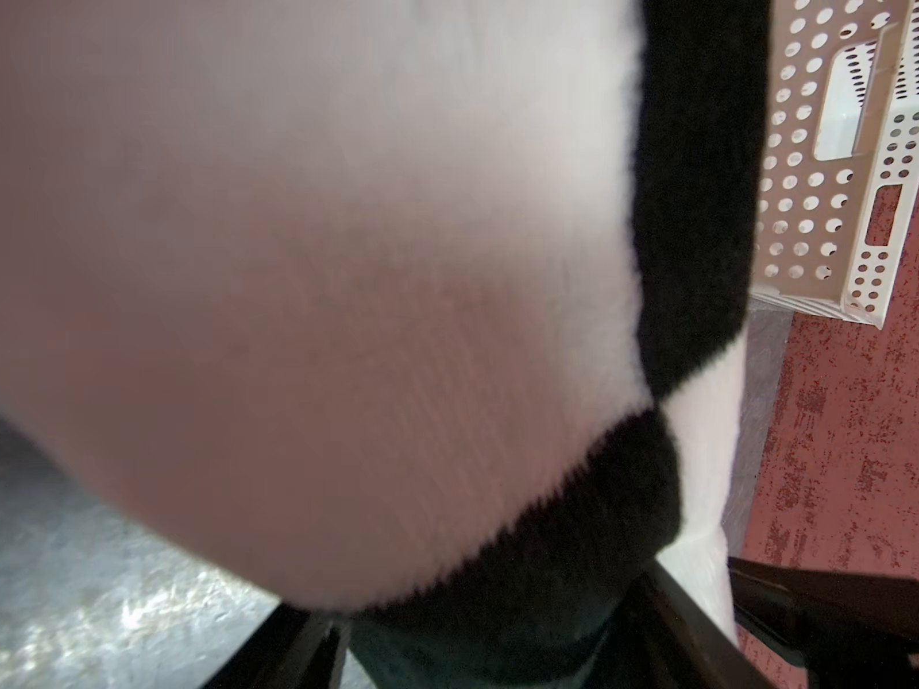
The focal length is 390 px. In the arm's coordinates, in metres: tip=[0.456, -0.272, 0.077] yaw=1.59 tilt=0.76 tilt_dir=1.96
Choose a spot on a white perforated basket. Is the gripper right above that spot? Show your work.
White perforated basket: at (857, 53)
Spot straight below the gripper: (373, 461)
Error right in the picture: about 0.323 m
Error up in the picture: about 0.188 m
Picture right, in the arm's axes = (cos(yaw), sin(yaw)) = (cos(1.59), sin(1.59)) = (-0.019, 1.000)
Picture up, in the arm's axes = (-sin(yaw), cos(yaw)) = (-1.000, -0.019)
Move = error right * picture right + error up * picture up = 0.323 * (-0.019, 1.000) + 0.188 * (-1.000, -0.019) = (-0.194, 0.319) m
New position = tip + move = (0.456, -0.272) + (-0.194, 0.319) = (0.262, 0.047) m
Length of the move = sqrt((-0.194)^2 + 0.319^2) = 0.373 m
Lined up (within 0.02 m)? 0.373 >= 0.02, so no
